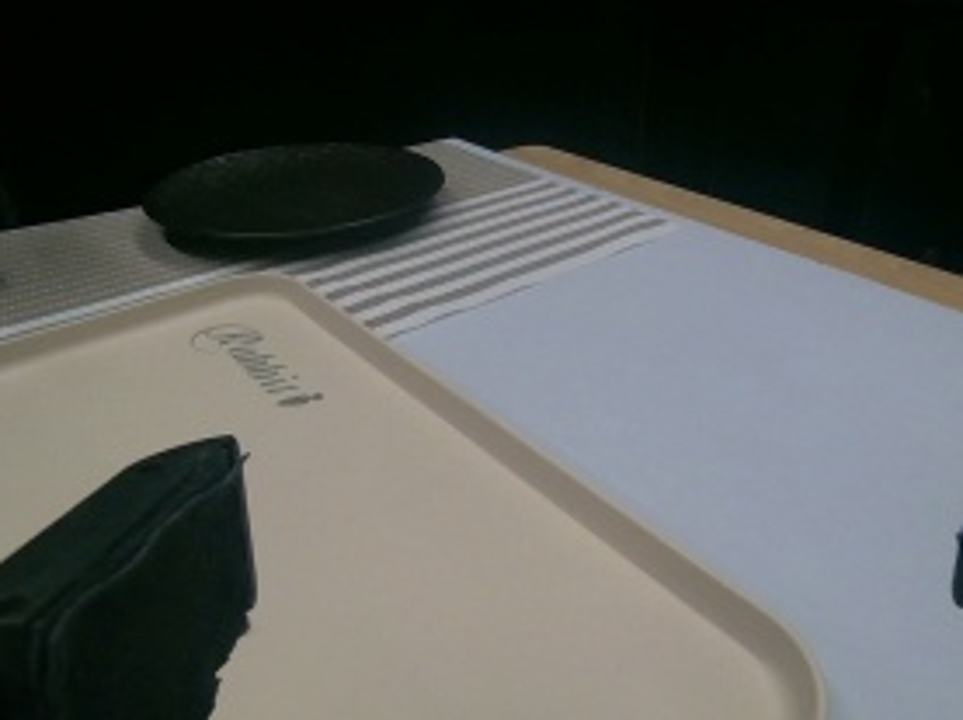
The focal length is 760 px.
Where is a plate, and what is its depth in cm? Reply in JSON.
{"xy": [286, 193], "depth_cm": 53.6}
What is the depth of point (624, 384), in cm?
35.0
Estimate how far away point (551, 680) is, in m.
0.216
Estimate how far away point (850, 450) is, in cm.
30.7
